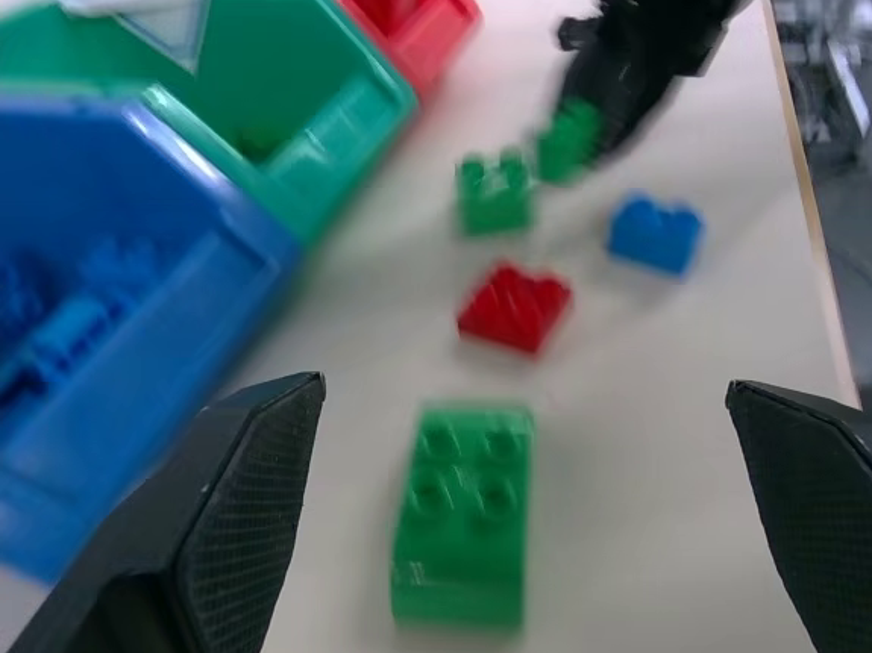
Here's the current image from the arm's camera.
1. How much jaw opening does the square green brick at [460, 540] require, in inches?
To grasp the square green brick at [460, 540], the gripper must open about 1.3 inches.
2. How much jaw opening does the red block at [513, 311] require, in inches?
To grasp the red block at [513, 311], the gripper must open about 1.3 inches.
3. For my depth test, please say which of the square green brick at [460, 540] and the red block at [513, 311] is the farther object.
For the square green brick at [460, 540] versus the red block at [513, 311], the deeper object is the red block.
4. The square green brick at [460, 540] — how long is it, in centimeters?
The length of the square green brick at [460, 540] is about 5.9 centimeters.
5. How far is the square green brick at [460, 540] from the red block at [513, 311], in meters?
A string stretched from the square green brick at [460, 540] to the red block at [513, 311] would measure 0.086 meters.
